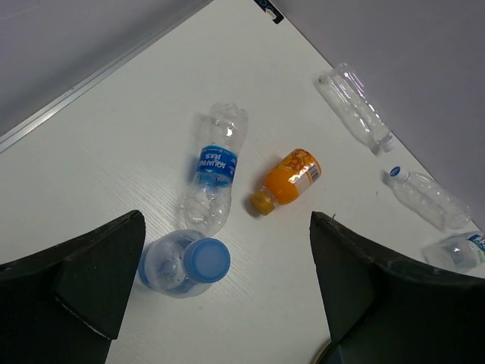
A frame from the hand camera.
**Question:** Robot gripper question: is the short orange bottle within 100 mm of the fingertips in a straight line? (yes/no)
**Answer:** no

**Question:** Seen from the wrist camera, is moving the blue label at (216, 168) toward the short orange bottle a move to the right or to the left?
**Answer:** right

**Question:** Looking at this image, if the gripper moves 90 mm forward, will the fingertips stop short of the blue label? (yes/no)
**Answer:** yes

